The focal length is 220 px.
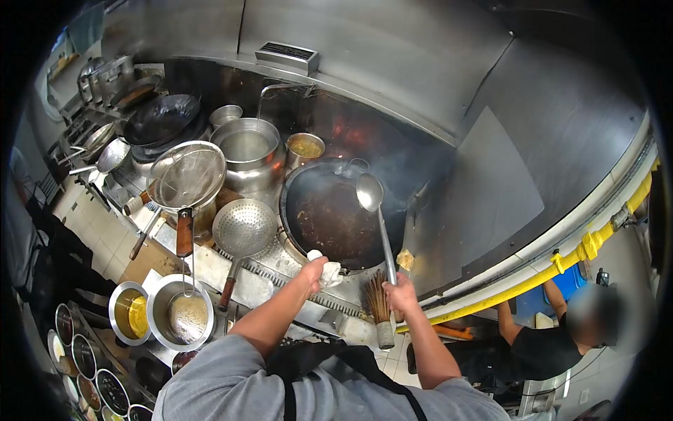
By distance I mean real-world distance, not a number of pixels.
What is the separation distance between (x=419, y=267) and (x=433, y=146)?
1.648ft

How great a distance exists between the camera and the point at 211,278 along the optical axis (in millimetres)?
574

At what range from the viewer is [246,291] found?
1.949 ft

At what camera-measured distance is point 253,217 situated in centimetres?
77.7

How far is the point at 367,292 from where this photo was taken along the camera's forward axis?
736 millimetres

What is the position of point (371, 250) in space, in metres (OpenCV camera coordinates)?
(0.123, 0.113, 0.757)

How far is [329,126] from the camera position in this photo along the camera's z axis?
3.003ft

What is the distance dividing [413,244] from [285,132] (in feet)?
2.65

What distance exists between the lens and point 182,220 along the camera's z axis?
0.43 meters

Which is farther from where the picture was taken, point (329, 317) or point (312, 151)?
point (312, 151)

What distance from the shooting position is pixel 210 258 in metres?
0.60

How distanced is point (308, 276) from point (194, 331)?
948 millimetres

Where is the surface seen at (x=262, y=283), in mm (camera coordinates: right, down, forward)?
(-230, 200, 622)

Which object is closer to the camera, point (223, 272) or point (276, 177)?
point (223, 272)

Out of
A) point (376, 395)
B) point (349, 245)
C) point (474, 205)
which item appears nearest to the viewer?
point (376, 395)

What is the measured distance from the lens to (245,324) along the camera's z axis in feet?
1.10

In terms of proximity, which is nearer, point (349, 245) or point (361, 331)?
point (361, 331)

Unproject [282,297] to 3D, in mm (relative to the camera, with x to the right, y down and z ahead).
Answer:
(-117, 169, 432)

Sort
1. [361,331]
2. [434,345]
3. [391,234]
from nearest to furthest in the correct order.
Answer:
[434,345] → [361,331] → [391,234]

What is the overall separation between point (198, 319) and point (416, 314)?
80.3 cm

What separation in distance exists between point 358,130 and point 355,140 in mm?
48

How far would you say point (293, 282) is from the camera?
483mm

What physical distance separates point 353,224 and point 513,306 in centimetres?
106.5
